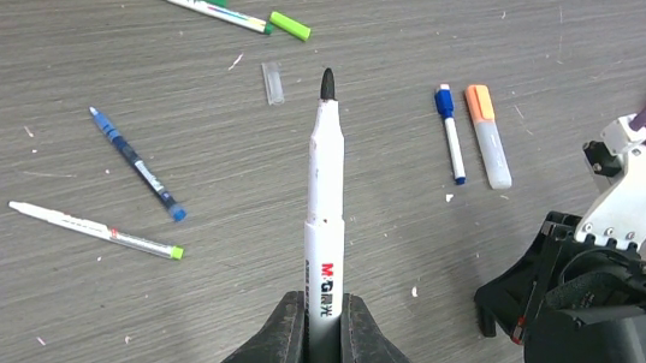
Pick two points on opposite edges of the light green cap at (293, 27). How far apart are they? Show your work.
Real span ≈ 4.4 cm
Endpoints: (270, 14), (310, 36)
Apparent span = √((310 − 270)² + (36 − 14)²) = 46 px
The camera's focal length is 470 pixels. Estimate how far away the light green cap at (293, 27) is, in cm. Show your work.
Distance from the camera = focal length × real span ÷ apparent span = 470 × 4.4 ÷ 46 = 45.0 cm
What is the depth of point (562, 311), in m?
0.230
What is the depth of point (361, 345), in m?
0.099
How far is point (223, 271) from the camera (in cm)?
37.8
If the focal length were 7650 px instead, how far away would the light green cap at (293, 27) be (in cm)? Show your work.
Distance from the camera = focal length × real span ÷ apparent span = 7650 × 4.4 ÷ 46 = 731.7 cm
